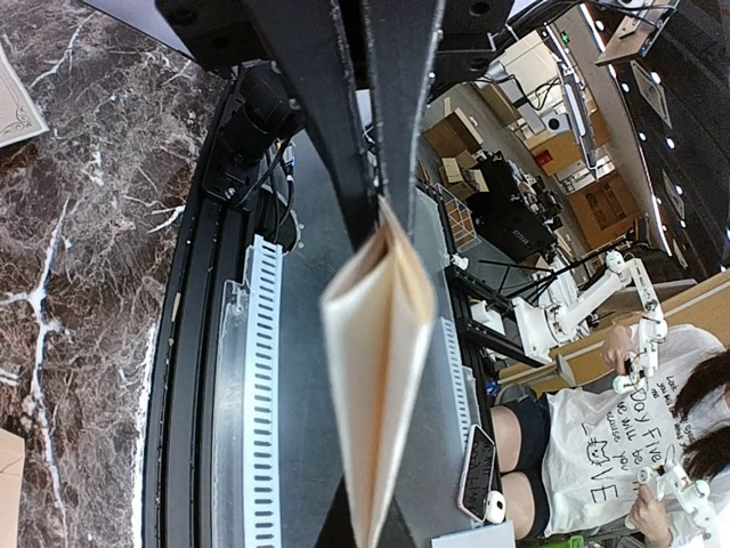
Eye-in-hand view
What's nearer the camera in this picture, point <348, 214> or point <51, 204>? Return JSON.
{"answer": "point <348, 214>"}

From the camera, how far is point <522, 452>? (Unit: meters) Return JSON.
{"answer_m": 0.814}

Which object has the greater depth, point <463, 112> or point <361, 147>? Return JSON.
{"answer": "point <463, 112>"}

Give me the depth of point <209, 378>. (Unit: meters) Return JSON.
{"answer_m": 0.324}

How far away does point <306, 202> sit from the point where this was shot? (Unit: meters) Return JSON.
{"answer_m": 0.533}

